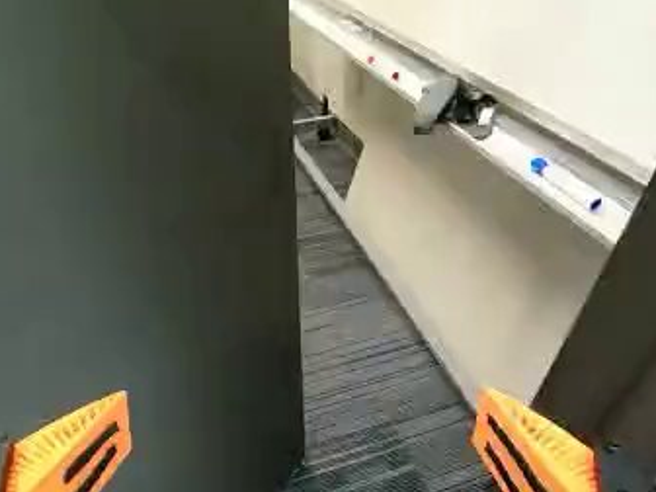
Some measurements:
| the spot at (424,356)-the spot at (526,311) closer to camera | spot at (526,311) |
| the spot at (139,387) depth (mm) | 523 |
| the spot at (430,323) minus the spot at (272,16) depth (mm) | 805 |
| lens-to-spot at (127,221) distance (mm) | 427 |
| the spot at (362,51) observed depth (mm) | 1115 |
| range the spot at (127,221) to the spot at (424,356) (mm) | 1004 |
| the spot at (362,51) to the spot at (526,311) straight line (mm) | 678 |
